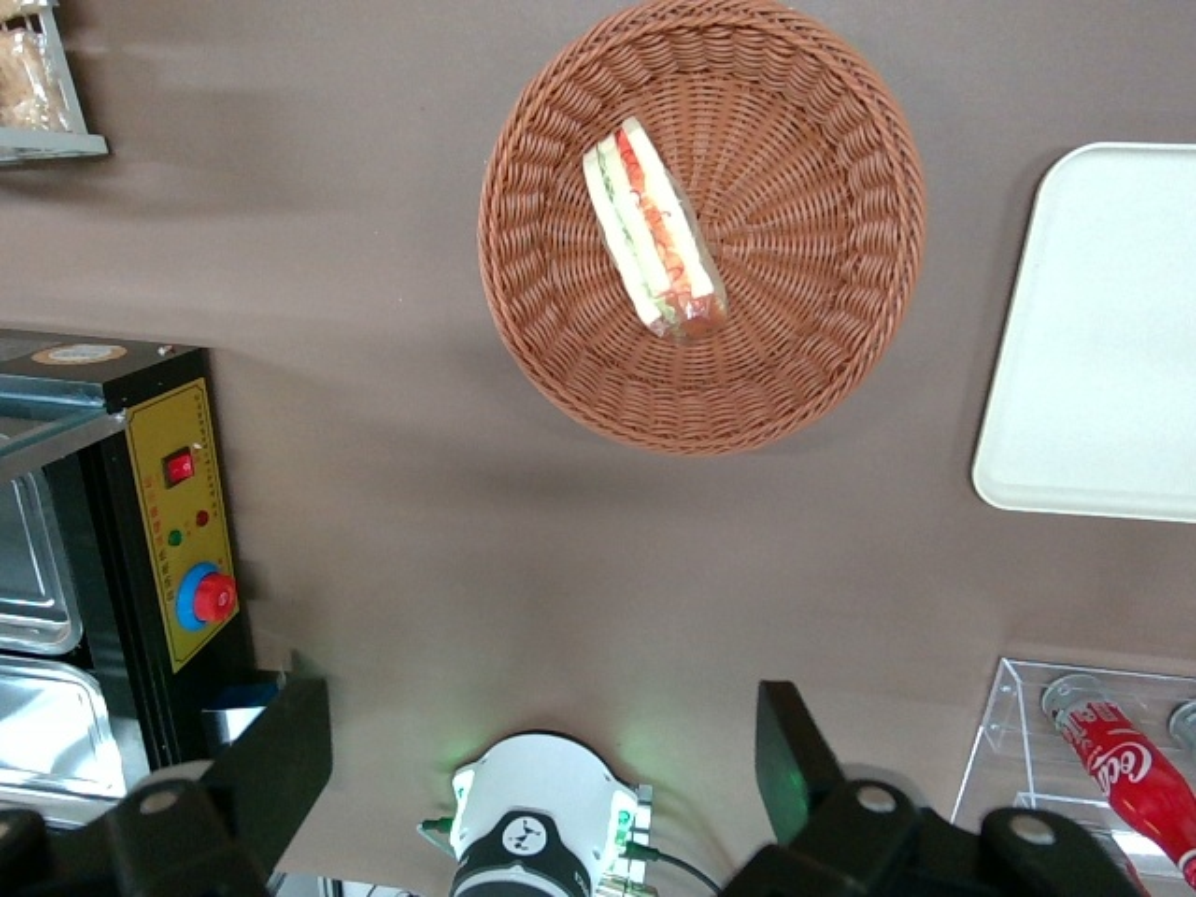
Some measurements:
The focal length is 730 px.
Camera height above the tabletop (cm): 55.7
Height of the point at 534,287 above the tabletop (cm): 2.6
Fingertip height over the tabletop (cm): 42.7
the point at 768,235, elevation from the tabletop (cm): 1.5
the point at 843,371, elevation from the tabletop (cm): 5.3
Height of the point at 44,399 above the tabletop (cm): 12.8
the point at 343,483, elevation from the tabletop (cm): 0.0
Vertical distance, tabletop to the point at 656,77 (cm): 1.5
